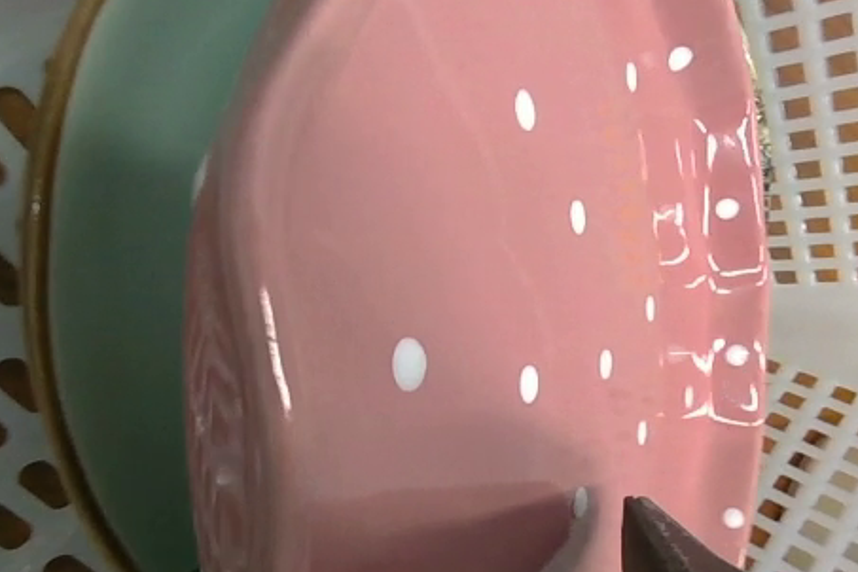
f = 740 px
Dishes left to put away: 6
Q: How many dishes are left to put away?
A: 6 dishes
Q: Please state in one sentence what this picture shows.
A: The picture shows a close-up of a glossy pink dish with white dots beside a green dish with a brown rim, with white perforated surfaces around them.
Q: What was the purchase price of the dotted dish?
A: The photo cannot show that.
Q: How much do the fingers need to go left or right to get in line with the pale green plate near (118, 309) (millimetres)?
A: 63 left
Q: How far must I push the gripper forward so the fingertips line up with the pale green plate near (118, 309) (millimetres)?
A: 15
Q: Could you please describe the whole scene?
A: A shiny pink dish decorated with white dots fills most of the view, and a green dish with a brown rim lies to its left. White perforated material is visible at both sides, with brown showing through its openings. A dark object protrudes at the lower edge of the view.
